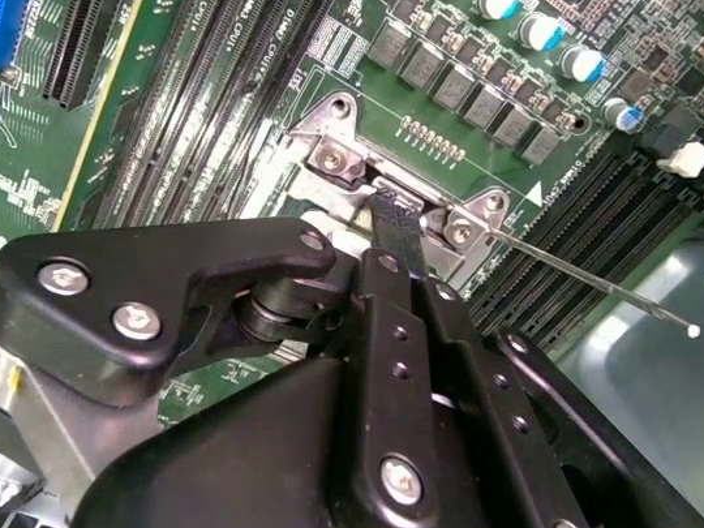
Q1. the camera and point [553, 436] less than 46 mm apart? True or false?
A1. False

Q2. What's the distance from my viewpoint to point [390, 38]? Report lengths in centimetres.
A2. 13.1 cm

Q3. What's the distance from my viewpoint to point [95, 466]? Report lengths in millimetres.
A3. 61 mm

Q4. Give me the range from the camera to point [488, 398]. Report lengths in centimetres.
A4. 8.7 cm

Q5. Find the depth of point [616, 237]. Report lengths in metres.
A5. 0.166 m

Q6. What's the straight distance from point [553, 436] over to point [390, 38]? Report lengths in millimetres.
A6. 101 mm

